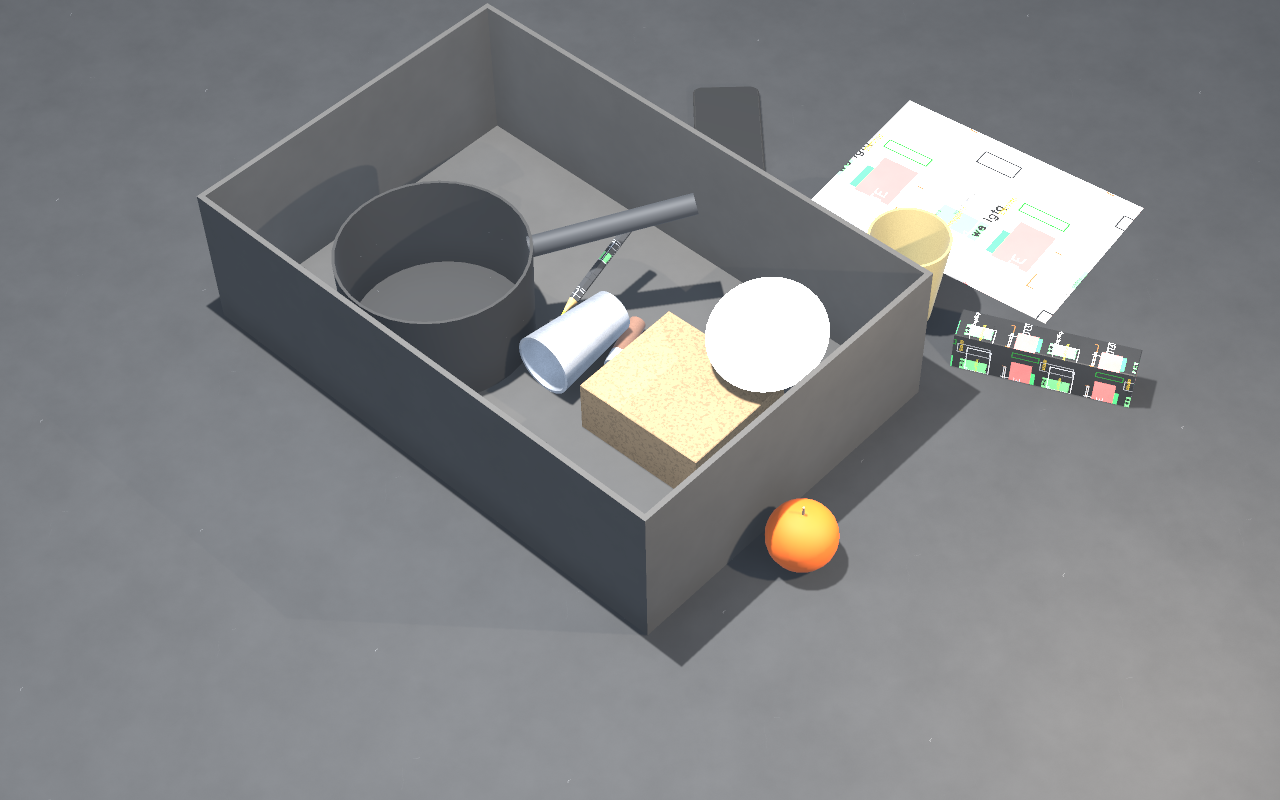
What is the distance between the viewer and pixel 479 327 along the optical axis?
6.991 ft

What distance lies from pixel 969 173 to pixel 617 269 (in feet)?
1.349

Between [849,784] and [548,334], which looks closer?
[849,784]

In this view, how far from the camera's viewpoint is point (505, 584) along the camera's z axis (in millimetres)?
2049

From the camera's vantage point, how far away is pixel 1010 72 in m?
2.514

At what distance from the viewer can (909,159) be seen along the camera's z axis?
7.942 ft

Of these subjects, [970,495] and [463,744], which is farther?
[970,495]

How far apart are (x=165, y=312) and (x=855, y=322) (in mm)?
716

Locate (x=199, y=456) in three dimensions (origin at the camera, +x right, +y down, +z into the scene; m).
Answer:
(-0.433, 0.056, 2.156)

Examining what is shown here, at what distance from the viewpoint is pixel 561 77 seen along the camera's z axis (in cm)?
231.4

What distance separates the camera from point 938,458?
2.141m

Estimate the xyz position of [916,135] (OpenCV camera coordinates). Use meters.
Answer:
(0.308, -0.295, 2.446)

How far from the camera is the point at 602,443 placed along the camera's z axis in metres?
2.156

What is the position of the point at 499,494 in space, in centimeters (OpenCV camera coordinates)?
(-13.2, 8.9, 205.8)

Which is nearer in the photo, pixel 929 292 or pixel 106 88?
pixel 929 292

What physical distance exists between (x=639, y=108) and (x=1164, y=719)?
0.804 m

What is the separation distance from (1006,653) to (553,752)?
42.1 cm

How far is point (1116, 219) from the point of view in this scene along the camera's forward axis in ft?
7.725

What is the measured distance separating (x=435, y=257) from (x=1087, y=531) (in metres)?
0.734

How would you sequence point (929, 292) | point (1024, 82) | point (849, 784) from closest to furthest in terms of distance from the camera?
1. point (849, 784)
2. point (929, 292)
3. point (1024, 82)

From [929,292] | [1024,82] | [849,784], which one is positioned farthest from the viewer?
[1024,82]

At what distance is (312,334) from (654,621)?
17.77 inches

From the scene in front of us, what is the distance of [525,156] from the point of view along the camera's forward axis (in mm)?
2429
